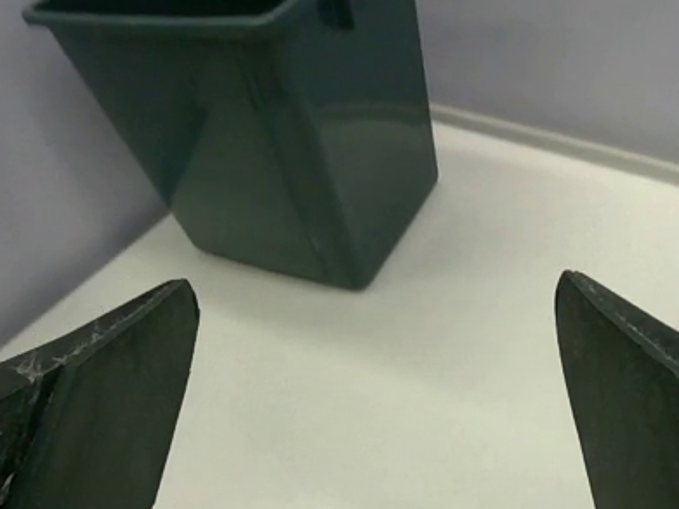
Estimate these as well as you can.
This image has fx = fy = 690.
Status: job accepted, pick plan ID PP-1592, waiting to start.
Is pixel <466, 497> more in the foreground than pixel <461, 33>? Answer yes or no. Yes.
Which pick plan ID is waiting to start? The pick plan ID is PP-1592.
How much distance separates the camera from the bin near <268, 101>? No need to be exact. 571 millimeters.
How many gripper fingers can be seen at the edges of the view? There are two gripper fingers, one on each side.
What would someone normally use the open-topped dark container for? Holding trash or other items
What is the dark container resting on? It is resting on a plain white surface.
